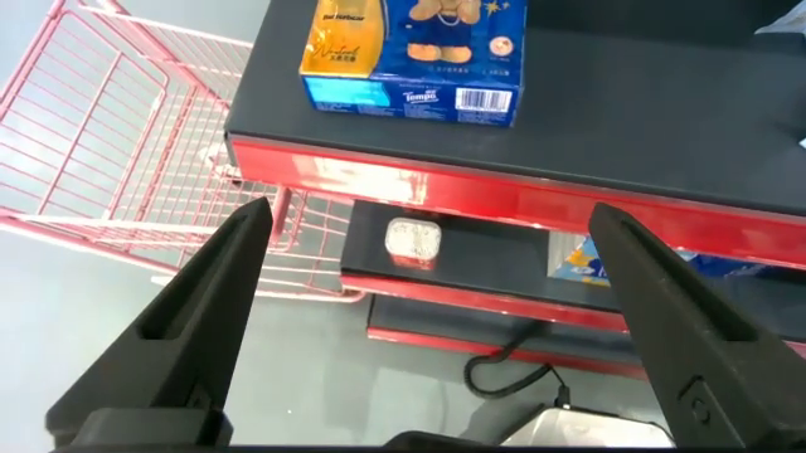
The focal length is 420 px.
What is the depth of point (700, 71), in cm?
34.0
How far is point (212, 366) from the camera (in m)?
0.090
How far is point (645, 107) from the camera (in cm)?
33.3
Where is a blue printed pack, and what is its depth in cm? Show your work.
Location: (409, 58)
Edges: (304, 56), (522, 63)
Apparent size = √((522 − 304)² + (63 − 56)²) = 218 px
Physical size ≈ 16.0 cm
Distance from the camera = focal length × physical size ÷ apparent size = 420 × 16.0 ÷ 218 = 30.8 cm
